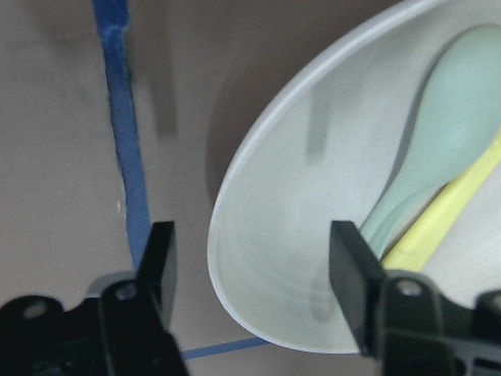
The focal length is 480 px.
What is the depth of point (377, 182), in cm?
21.3
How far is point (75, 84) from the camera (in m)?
0.156
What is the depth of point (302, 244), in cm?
22.1
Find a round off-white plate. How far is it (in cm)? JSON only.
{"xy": [312, 166], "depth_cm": 19.5}
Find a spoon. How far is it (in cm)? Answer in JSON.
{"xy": [469, 87], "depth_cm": 17.4}
